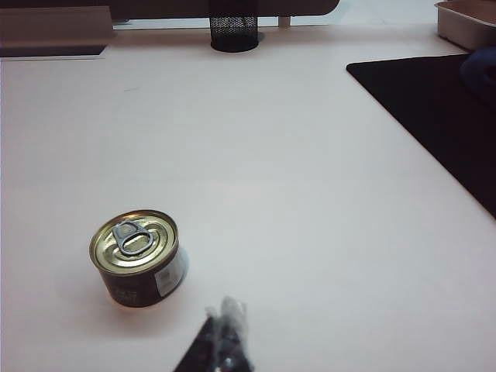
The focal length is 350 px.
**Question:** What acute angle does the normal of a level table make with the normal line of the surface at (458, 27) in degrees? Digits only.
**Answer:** 73

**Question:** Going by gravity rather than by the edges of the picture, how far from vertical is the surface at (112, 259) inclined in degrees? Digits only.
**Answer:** 88

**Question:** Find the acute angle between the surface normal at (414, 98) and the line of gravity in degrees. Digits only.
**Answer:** 1

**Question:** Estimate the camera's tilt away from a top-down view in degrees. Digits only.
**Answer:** 50

